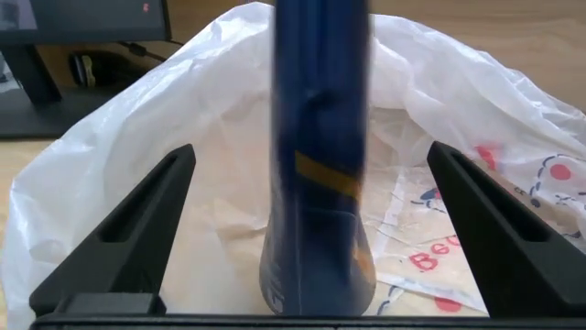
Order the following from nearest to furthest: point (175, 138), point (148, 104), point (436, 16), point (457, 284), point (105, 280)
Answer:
point (105, 280) → point (148, 104) → point (175, 138) → point (457, 284) → point (436, 16)

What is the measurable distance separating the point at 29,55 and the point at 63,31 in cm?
9.8

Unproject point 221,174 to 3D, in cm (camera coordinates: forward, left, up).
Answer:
(18.7, 4.2, -0.5)

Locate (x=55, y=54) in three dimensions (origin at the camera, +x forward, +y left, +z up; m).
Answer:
(0.493, 0.388, 0.188)

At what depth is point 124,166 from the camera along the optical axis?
4.50 inches

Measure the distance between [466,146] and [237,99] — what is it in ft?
0.610

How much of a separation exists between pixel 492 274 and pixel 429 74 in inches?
7.44

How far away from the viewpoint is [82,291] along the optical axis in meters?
0.062

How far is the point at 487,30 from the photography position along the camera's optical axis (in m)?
0.351

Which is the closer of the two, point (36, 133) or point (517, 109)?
point (517, 109)

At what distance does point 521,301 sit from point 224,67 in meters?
0.145

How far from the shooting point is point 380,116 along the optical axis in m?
0.269

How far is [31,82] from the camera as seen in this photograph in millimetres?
440

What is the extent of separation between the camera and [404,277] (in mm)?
180

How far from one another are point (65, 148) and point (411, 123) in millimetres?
243

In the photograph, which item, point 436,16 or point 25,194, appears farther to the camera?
point 436,16

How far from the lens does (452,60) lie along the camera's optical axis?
0.226 meters

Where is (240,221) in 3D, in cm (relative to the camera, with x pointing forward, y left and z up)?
(19.9, 3.2, -3.6)

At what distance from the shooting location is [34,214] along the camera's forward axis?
0.296 ft

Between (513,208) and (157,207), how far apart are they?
104mm

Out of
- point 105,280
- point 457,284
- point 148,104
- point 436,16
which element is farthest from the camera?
point 436,16

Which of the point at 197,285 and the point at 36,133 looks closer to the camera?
the point at 197,285

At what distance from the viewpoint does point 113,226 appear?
0.081 metres
